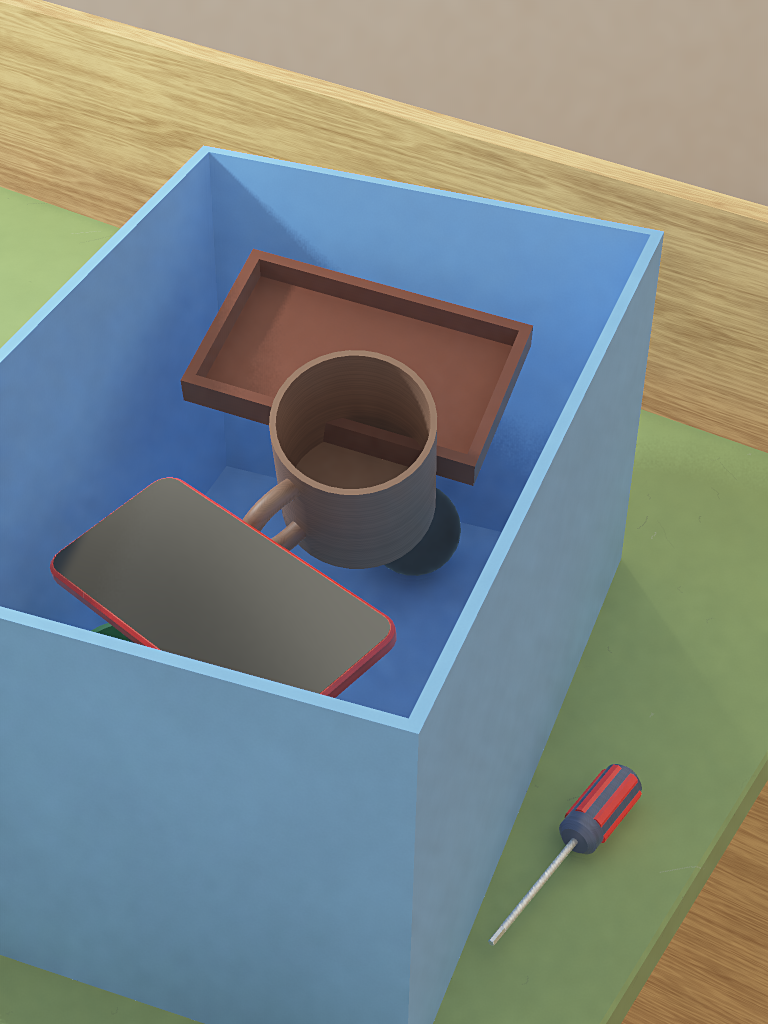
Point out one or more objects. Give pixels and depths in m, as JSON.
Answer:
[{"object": "screwdriver", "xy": [587, 824], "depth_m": 0.820}, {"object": "tray", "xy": [366, 315], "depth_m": 0.898}]

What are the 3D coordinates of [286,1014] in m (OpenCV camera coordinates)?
(-0.042, 0.215, 0.727)

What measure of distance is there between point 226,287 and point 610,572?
0.277 meters

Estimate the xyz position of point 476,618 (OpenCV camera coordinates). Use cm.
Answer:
(3.5, 4.0, 64.1)

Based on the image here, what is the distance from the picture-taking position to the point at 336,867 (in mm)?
654

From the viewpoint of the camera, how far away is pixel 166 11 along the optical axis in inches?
113.95

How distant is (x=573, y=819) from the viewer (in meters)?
0.822

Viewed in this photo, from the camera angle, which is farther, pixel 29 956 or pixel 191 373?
pixel 191 373

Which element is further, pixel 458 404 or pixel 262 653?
pixel 458 404

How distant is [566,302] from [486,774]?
289 mm

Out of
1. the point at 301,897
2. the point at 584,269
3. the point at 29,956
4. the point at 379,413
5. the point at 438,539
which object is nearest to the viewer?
the point at 301,897

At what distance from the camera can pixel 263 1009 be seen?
73.1cm

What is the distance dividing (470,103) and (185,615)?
2465 mm

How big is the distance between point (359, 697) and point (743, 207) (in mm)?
413

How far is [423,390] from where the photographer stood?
0.784m

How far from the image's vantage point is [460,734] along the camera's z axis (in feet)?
2.178

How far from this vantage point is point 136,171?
1.337 metres

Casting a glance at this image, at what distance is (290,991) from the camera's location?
71.5cm
